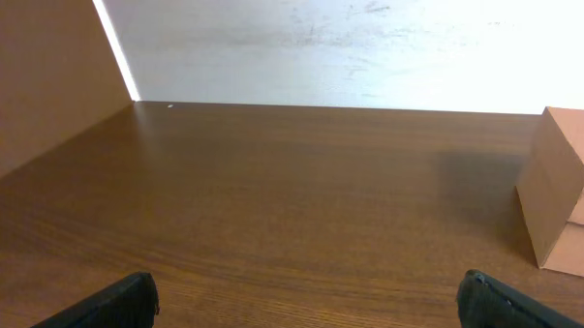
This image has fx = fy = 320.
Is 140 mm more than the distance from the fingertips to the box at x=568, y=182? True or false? false
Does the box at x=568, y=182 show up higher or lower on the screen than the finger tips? higher
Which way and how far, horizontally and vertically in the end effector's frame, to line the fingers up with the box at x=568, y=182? 209 mm right / 43 mm down
